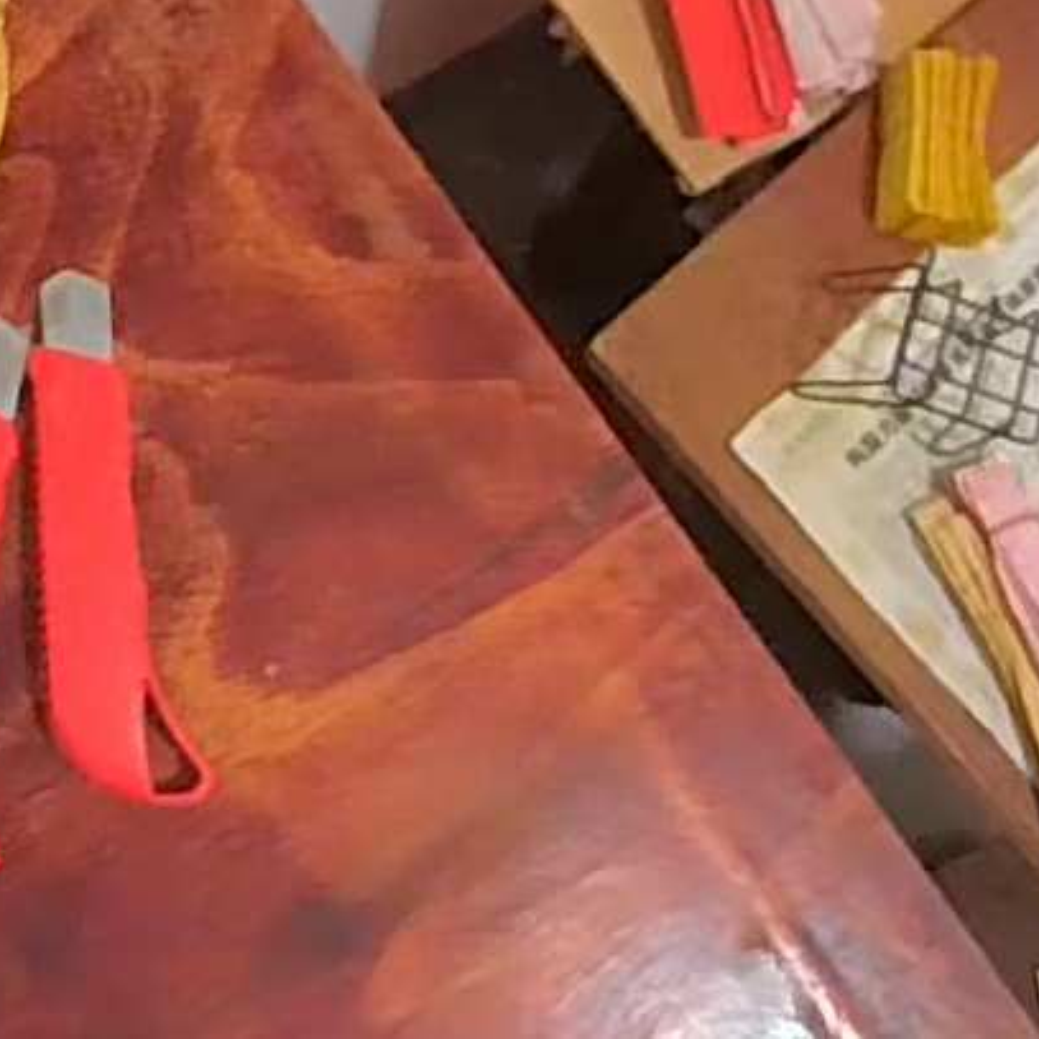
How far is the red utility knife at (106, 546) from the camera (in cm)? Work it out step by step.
Edge pixels: (52, 273), (163, 802)
Real size across the line of sight ≈ 14.9 cm
Size in the image = √((163 − 52)² + (802 − 273)²) = 541 px
Focal length ≈ 1610 px
Depth = focal length × real size / size in the image = 1610 × 14.9 / 541 = 44.3 cm
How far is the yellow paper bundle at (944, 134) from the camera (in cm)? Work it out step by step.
Edge pixels: (936, 47), (936, 246)
Real size across the line of sight ≈ 11.0 cm
Size in the image = 246 − 47 = 199 px
Depth = focal length × real size / size in the image = 1610 × 11.0 / 199 = 89.0 cm
